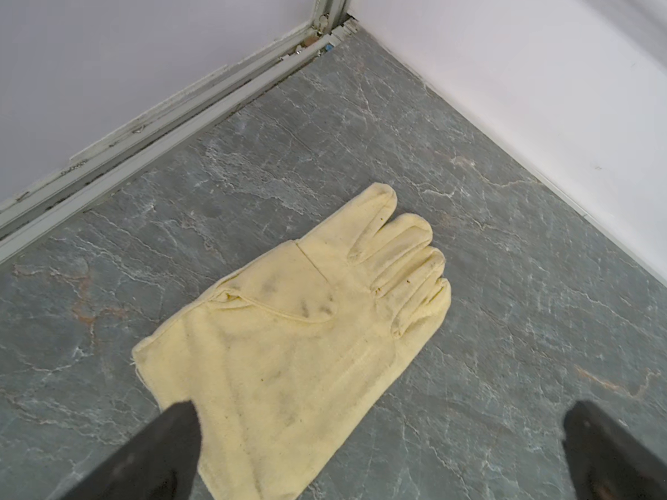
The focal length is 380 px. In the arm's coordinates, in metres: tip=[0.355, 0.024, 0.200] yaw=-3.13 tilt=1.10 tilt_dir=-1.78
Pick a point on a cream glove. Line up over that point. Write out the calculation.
Cream glove: pixel (285, 352)
Going straight down, the gripper lands at: (257, 458)
Offset right in the picture ≈ 0.009 m
Offset up in the picture ≈ 0.061 m
Picture right, in the arm's axes = (cos(yaw), sin(yaw)) = (cos(-3.13), sin(-3.13)) = (-1.000, -0.012)
Picture up, in the arm's axes = (-sin(yaw), cos(yaw)) = (0.012, -1.000)
Move = offset right × picture right + offset up × picture up = 0.009 × (-1.000, -0.012) + 0.061 × (0.012, -1.000) = (-0.008, -0.061) m
Goal = tip + move = (0.355, 0.024) + (-0.008, -0.061) = (0.347, -0.037) m
Length of the move = √((-0.008)² + (-0.061)²) = 0.062 m
Lined up already (within 0.02 m)? 0.062 ≥ 0.02, so no
